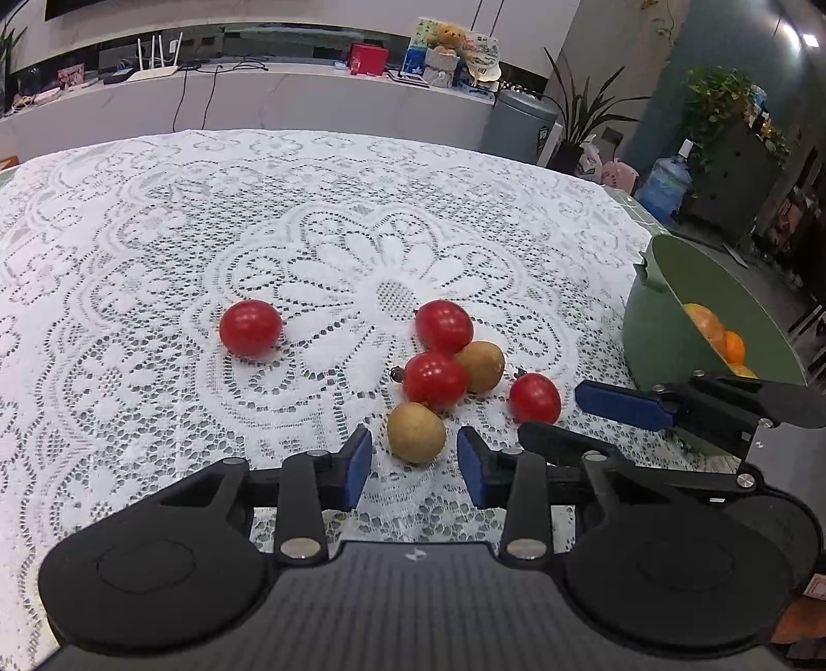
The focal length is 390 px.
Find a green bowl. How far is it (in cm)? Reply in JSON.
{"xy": [664, 343], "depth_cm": 20.1}
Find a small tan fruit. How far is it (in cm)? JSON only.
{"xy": [417, 434], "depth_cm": 16.1}
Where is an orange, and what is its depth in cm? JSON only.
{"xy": [701, 315], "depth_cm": 24.1}
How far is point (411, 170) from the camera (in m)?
0.392
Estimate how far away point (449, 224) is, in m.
0.327
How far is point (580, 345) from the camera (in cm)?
26.3
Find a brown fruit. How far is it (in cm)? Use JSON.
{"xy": [483, 360], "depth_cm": 19.7}
